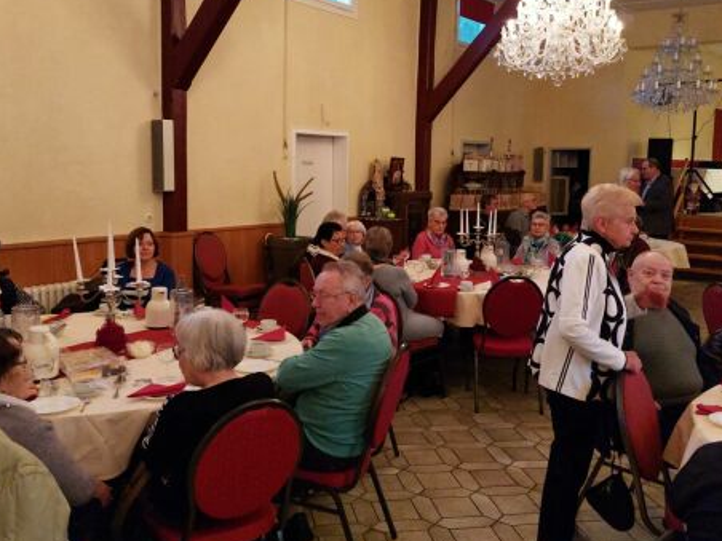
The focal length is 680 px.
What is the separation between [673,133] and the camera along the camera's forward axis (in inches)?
541

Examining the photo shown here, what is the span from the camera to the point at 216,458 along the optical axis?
207 centimetres

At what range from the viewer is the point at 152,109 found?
5851mm

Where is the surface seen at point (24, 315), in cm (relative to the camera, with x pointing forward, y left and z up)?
(299, 148, -20)

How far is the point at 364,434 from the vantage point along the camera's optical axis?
273 centimetres

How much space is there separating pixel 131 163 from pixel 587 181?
827 cm

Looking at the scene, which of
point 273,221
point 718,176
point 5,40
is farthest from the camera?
point 718,176

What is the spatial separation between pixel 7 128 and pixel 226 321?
11.4ft

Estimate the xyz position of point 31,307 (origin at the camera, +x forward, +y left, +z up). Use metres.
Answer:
(3.06, 1.49, -0.16)

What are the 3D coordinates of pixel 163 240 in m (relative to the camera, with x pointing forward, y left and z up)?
(6.06, 1.77, 0.27)

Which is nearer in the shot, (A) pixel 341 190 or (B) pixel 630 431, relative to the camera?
(B) pixel 630 431

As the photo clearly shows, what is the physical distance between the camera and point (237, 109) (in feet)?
21.9

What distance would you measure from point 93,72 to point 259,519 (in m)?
4.23

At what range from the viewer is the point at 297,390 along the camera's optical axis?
265 centimetres

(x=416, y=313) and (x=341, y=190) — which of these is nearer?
(x=416, y=313)

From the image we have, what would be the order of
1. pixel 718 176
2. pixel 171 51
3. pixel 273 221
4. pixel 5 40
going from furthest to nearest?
pixel 718 176 → pixel 273 221 → pixel 171 51 → pixel 5 40

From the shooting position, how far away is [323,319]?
2.84m

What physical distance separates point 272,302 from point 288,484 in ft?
6.24

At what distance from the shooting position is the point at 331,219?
562cm

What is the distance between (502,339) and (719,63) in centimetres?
1289

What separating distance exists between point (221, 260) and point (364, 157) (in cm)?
273

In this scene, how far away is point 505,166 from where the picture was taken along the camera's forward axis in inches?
402

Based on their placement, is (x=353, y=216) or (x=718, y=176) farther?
(x=718, y=176)
